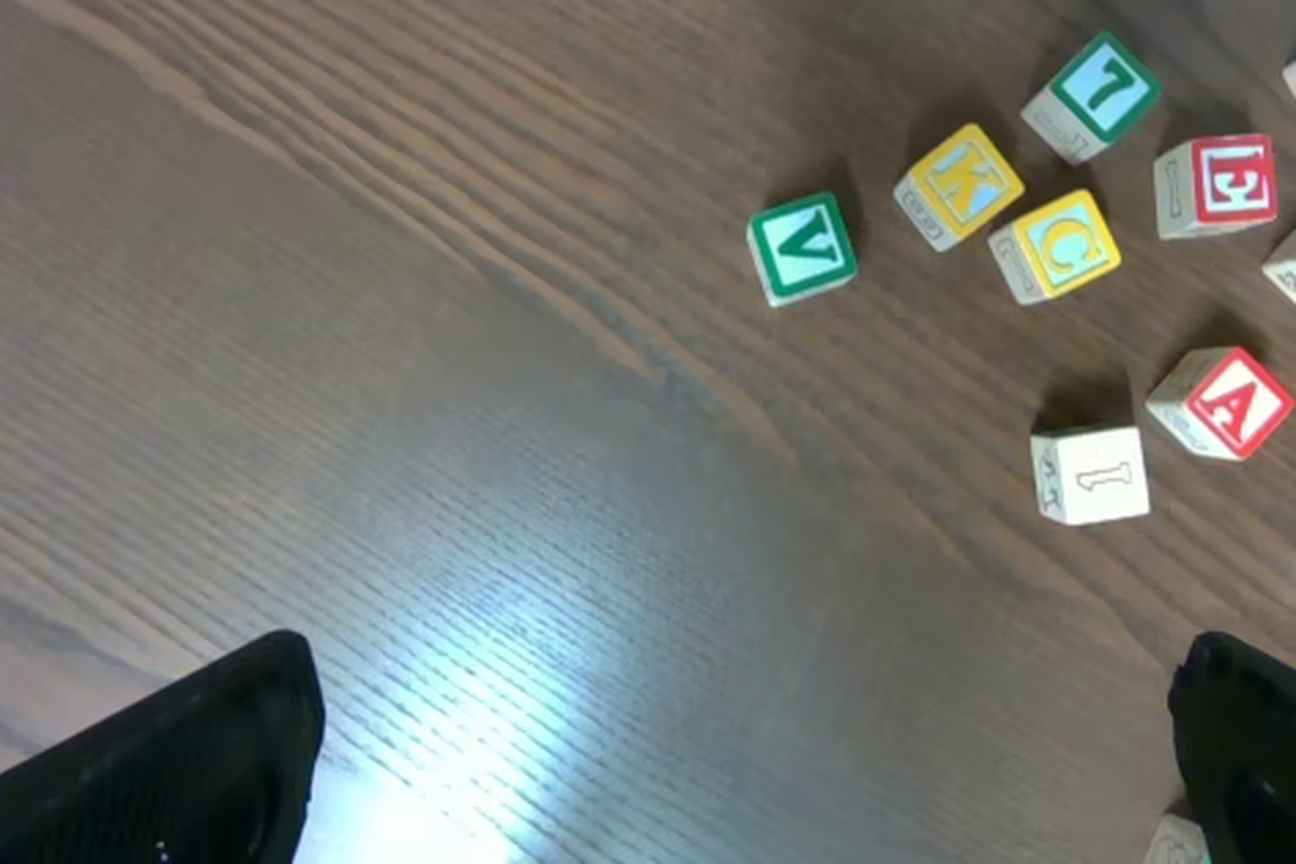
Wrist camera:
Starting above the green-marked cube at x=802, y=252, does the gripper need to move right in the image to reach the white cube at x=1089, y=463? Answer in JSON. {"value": "yes"}
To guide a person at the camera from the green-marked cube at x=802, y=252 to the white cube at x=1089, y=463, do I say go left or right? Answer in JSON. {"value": "right"}
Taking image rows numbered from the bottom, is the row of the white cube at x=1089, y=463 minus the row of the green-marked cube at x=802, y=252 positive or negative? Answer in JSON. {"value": "negative"}
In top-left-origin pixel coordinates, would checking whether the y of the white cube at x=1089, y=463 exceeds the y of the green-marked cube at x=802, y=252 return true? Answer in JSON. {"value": "yes"}
